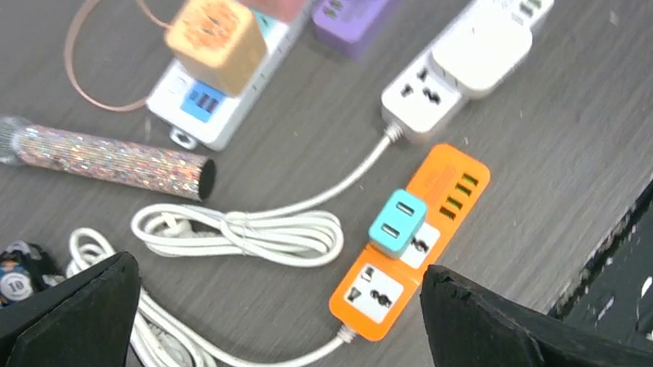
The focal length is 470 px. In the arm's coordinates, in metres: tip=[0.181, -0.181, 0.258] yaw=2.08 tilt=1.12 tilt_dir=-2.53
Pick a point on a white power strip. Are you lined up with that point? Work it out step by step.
White power strip: at (204, 113)
Spot straight below the gripper: (344, 302)
Error right in the image ≈ -0.117 m
Error up in the image ≈ 0.164 m
Image right, in the arm's axes = (cos(yaw), sin(yaw)) = (cos(2.08), sin(2.08)) = (-0.487, 0.873)
Image up, in the arm's axes = (-sin(yaw), cos(yaw)) = (-0.873, -0.487)
Move = error right * image right + error up * image up = -0.117 * (-0.487, 0.873) + 0.164 * (-0.873, -0.487) = (-0.086, -0.182) m
New position = tip + move = (0.181, -0.181) + (-0.086, -0.182) = (0.095, -0.363) m
Length of the move = sqrt((-0.086)^2 + (-0.182)^2) = 0.201 m
Lined up (within 0.02 m)? 0.201 >= 0.02, so no
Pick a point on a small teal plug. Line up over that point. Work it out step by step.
Small teal plug: at (397, 222)
Spot straight below the gripper: (344, 302)
Error right in the image ≈ 0.041 m
Error up in the image ≈ 0.049 m
Image right, in the arm's axes = (cos(yaw), sin(yaw)) = (cos(2.08), sin(2.08)) = (-0.487, 0.873)
Image up, in the arm's axes = (-sin(yaw), cos(yaw)) = (-0.873, -0.487)
Move = error right * image right + error up * image up = 0.041 * (-0.487, 0.873) + 0.049 * (-0.873, -0.487) = (-0.063, 0.012) m
New position = tip + move = (0.181, -0.181) + (-0.063, 0.012) = (0.118, -0.169) m
Length of the move = sqrt((-0.063)^2 + 0.012^2) = 0.064 m
Lined up to begin with (within 0.02 m)? 0.064 >= 0.02, so no
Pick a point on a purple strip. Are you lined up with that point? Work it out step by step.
Purple strip: at (349, 14)
Spot straight below the gripper: (344, 302)
Error right in the image ≈ 0.013 m
Error up in the image ≈ 0.243 m
Image right, in the arm's axes = (cos(yaw), sin(yaw)) = (cos(2.08), sin(2.08)) = (-0.487, 0.873)
Image up, in the arm's axes = (-sin(yaw), cos(yaw)) = (-0.873, -0.487)
Move = error right * image right + error up * image up = 0.013 * (-0.487, 0.873) + 0.243 * (-0.873, -0.487) = (-0.218, -0.107) m
New position = tip + move = (0.181, -0.181) + (-0.218, -0.107) = (-0.037, -0.288) m
Length of the move = sqrt((-0.218)^2 + (-0.107)^2) = 0.243 m
Lined up (within 0.02 m)? 0.243 >= 0.02, so no
